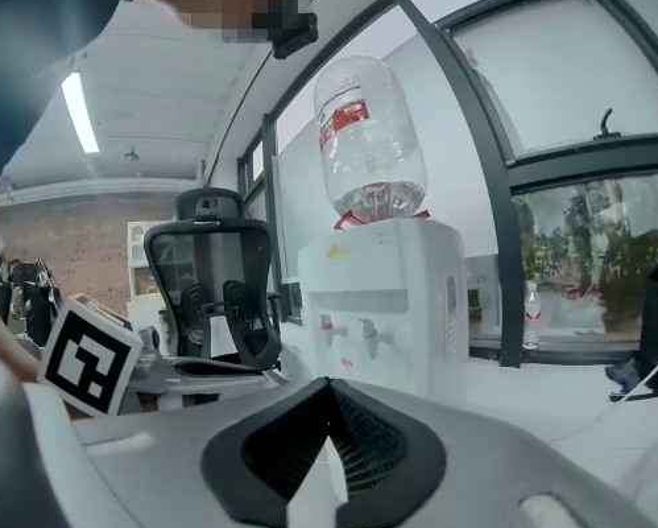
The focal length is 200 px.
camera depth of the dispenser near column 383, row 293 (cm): 28.5
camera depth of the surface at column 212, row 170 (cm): 260.0
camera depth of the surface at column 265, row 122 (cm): 181.9
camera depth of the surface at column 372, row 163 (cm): 35.9
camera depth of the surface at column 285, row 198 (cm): 170.2
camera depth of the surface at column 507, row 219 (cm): 51.4
